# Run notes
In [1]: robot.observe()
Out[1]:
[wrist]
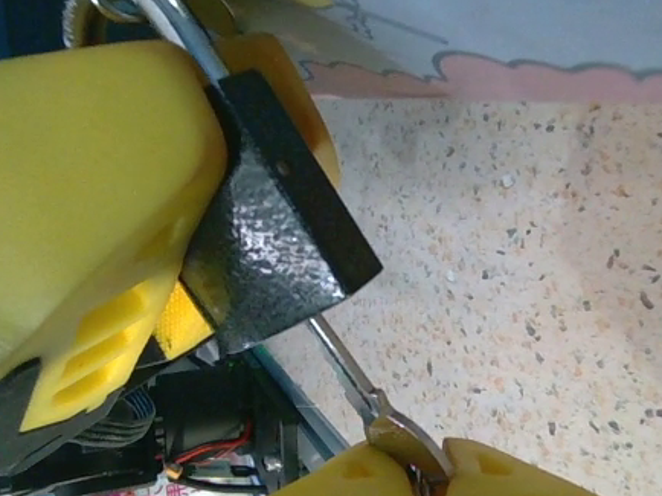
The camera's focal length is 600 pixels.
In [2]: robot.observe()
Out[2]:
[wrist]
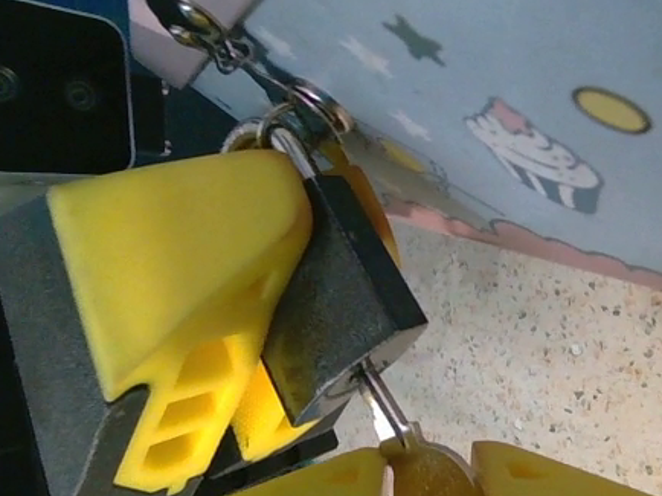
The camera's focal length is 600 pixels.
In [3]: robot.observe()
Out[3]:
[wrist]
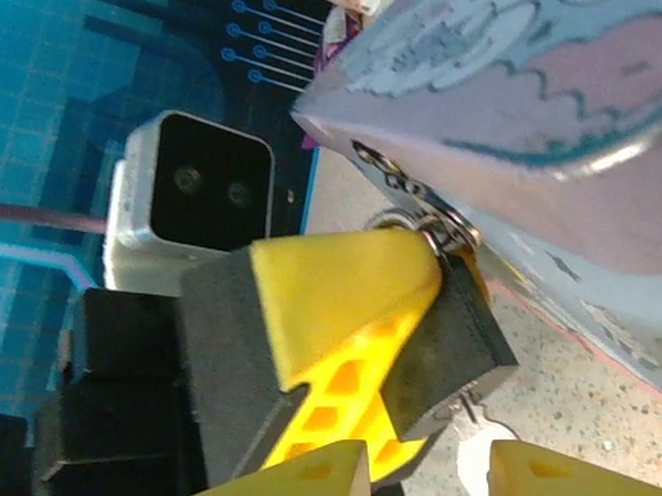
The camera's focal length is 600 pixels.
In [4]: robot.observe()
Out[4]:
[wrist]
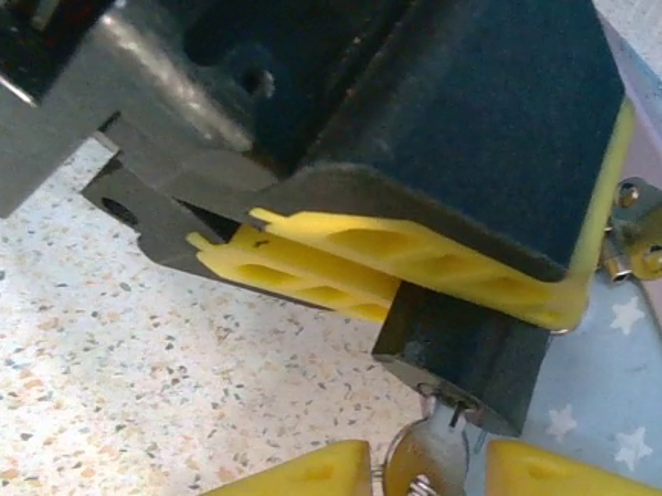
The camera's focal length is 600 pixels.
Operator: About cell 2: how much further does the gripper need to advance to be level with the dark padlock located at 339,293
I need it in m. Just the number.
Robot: 0.007
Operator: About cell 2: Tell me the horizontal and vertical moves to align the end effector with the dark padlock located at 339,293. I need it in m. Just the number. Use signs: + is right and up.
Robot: [-0.013, +0.028]
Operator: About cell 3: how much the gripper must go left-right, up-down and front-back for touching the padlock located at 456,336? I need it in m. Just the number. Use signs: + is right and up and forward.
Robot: [+0.006, +0.003, +0.033]
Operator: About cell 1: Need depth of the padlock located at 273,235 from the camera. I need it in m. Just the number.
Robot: 0.070
